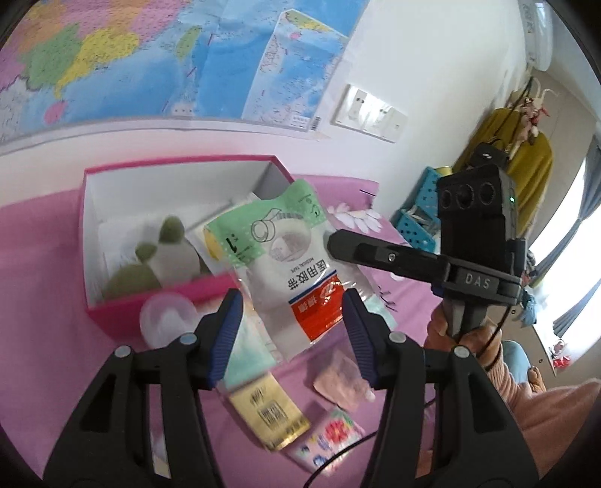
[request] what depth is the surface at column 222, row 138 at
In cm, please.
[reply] Approximately 31.9 centimeters.
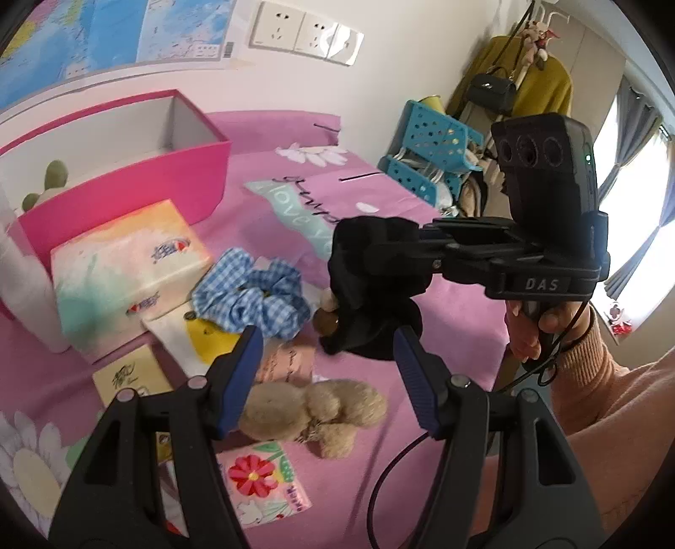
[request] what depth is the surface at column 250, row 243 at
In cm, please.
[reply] Approximately 26.2 centimeters.
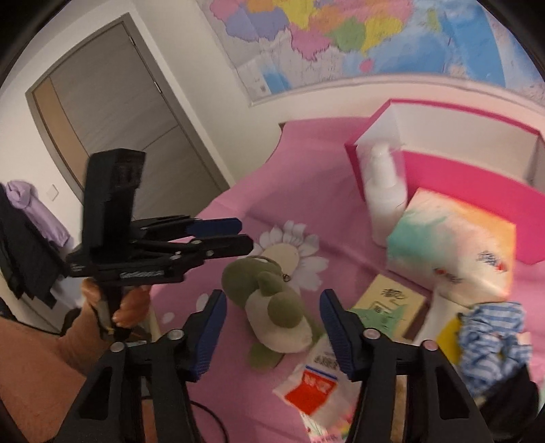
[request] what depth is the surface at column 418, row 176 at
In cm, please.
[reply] Approximately 17.4 centimeters.
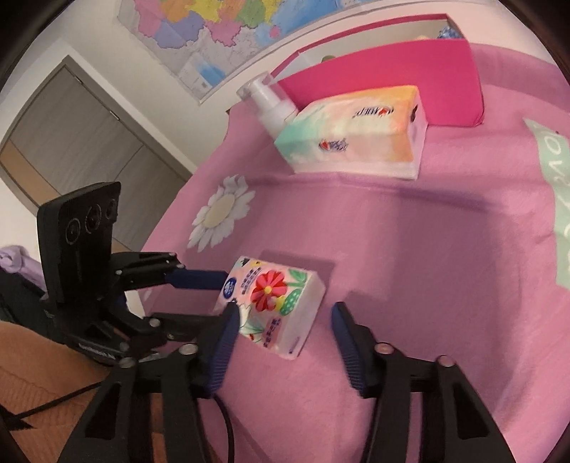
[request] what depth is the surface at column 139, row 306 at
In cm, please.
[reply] Approximately 30.0 centimeters.
